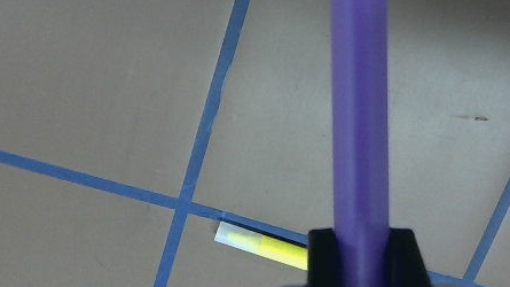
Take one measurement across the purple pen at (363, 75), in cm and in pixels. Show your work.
True size: about 1.5 cm
Endpoints: (332, 76), (386, 75)
Size in pixels = sqrt((386 - 332)^2 + (76 - 75)^2) = 54 px
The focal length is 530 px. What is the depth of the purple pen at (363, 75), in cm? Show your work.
Depth = focal length * true size / size in pixels = 530 * 1.5 / 54 = 14.7 cm
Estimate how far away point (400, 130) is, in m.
0.40
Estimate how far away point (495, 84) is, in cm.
38.8
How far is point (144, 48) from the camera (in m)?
0.37
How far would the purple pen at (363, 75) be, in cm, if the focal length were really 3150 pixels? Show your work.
Depth = focal length * true size / size in pixels = 3150 * 1.5 / 54 = 87.5 cm
